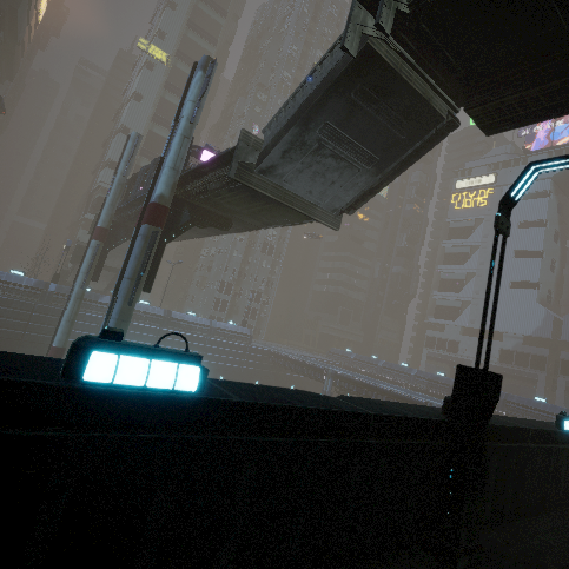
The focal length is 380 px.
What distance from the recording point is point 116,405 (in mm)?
3779

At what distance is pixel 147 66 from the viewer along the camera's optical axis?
203 ft

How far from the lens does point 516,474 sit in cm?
831

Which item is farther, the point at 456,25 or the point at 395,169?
the point at 395,169

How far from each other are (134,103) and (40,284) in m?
35.9

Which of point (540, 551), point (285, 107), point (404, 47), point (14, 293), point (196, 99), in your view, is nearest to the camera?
point (540, 551)

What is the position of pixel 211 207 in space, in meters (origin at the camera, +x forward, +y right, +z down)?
(19.80, -3.74, -4.03)

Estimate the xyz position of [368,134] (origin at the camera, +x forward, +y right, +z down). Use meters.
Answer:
(12.91, 2.99, -5.35)

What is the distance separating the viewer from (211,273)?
6775cm

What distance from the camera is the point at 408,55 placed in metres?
11.1

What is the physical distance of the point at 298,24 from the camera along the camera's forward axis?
70.8 m

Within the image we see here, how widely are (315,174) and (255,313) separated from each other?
55.7 meters

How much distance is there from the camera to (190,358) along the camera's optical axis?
164 inches

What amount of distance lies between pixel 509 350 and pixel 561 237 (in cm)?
2589

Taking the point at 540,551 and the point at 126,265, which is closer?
the point at 540,551

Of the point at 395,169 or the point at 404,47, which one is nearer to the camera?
the point at 404,47

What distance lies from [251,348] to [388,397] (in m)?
21.6

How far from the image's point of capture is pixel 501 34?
8.44 metres

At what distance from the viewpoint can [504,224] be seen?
6684 millimetres

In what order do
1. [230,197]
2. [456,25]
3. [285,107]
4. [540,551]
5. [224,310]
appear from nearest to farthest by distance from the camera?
[540,551]
[456,25]
[285,107]
[230,197]
[224,310]

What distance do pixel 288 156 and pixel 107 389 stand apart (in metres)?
11.4

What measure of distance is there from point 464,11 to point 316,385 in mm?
55730

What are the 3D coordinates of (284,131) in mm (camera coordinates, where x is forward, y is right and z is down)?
(12893, 19, -5368)
